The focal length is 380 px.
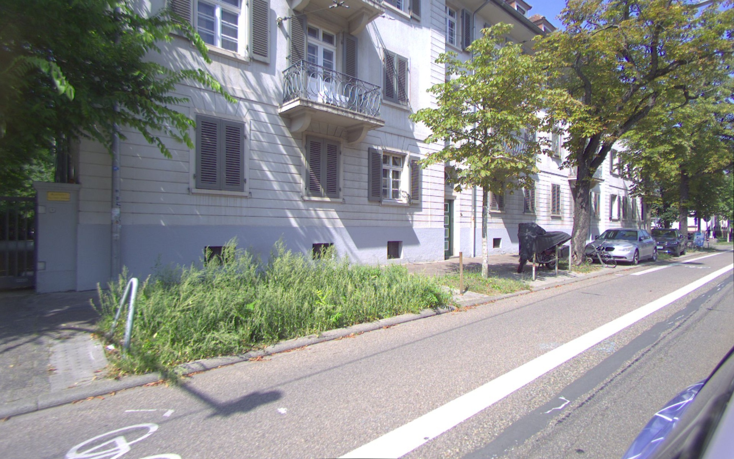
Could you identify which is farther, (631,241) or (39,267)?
(631,241)

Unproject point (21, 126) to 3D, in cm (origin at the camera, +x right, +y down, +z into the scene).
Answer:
(-482, -134, 537)

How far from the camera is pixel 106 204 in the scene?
305 inches

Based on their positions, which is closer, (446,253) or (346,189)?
(346,189)

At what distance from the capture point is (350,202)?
39.0 feet

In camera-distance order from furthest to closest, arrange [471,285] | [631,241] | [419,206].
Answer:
[631,241] → [419,206] → [471,285]

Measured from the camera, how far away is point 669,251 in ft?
62.2

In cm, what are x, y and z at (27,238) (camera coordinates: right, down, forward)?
(-647, 26, 734)

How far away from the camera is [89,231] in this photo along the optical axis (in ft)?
24.8

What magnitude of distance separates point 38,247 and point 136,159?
7.76 feet

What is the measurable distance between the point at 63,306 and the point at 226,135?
4.85 meters

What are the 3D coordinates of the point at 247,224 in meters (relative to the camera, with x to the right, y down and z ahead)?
(-2.92, -0.01, 9.66)

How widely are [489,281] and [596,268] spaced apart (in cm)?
628

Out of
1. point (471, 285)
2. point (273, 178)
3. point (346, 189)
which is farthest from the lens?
point (346, 189)

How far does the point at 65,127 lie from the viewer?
6.27 metres

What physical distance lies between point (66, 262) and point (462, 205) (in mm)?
13443

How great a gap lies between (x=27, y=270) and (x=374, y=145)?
9.22 metres

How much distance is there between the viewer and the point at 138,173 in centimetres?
813

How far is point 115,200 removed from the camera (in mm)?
7557

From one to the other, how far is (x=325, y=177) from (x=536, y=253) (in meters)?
6.33

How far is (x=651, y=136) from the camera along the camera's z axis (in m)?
19.1

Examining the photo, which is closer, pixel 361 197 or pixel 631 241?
pixel 361 197

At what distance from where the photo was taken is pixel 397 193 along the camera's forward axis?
13797 mm
